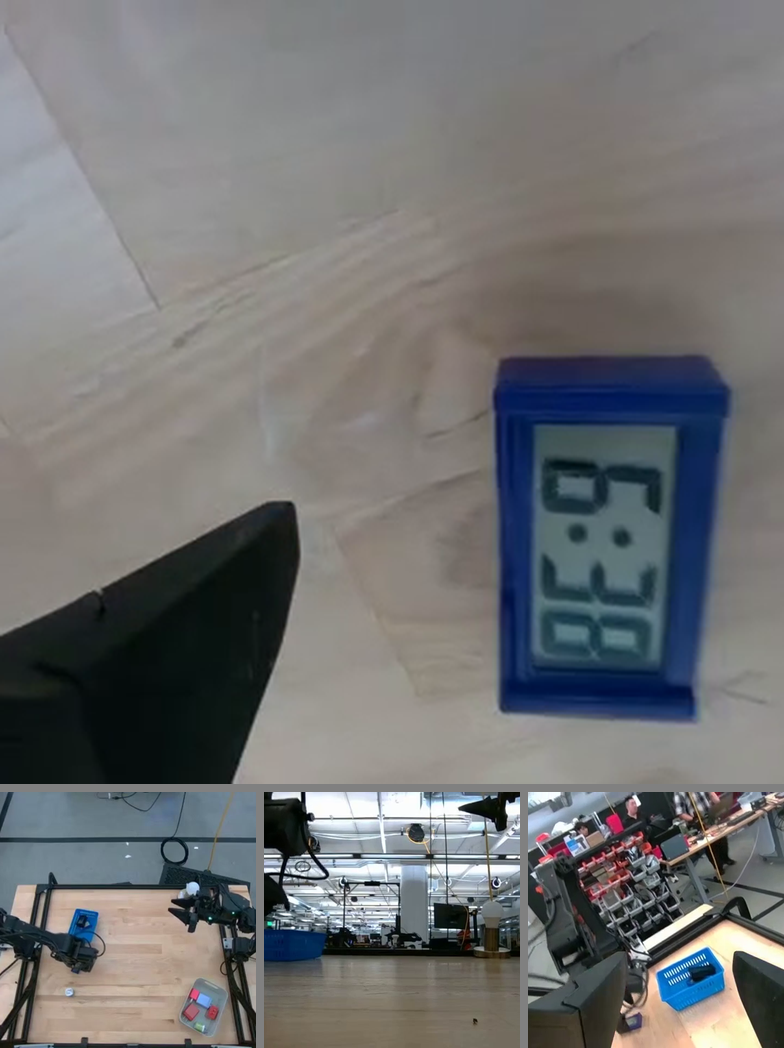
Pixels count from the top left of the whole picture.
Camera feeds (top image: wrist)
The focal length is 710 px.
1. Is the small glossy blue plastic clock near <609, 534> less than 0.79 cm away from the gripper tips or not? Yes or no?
no
